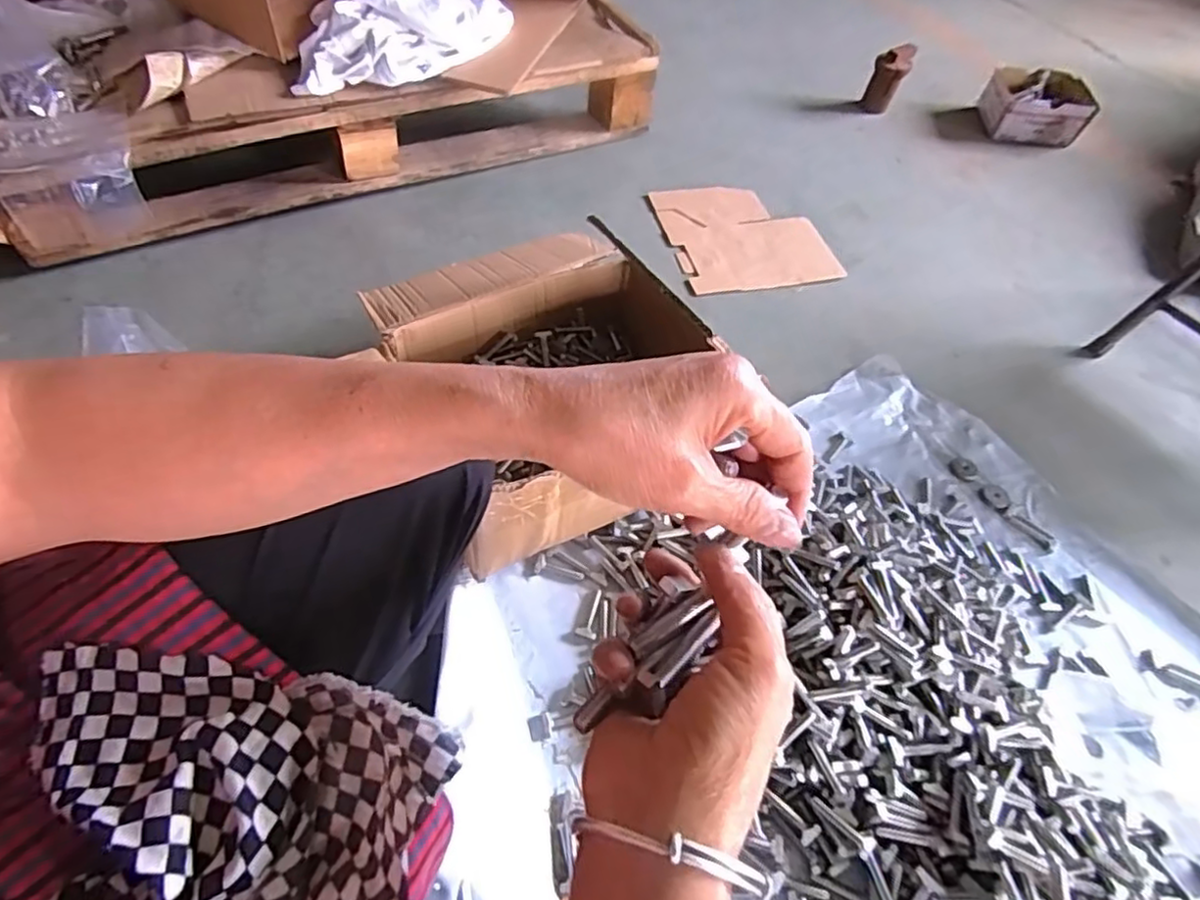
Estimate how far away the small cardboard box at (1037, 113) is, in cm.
133.9
